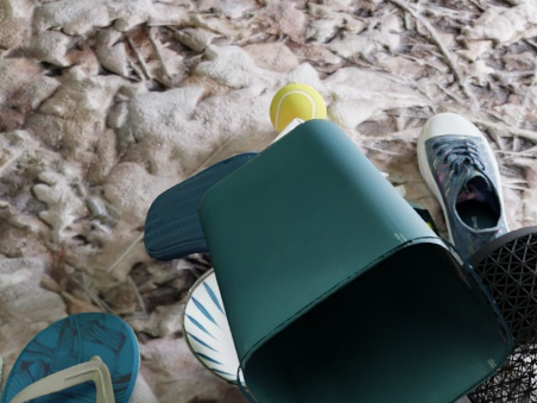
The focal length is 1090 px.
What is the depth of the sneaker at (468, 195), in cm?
119.0
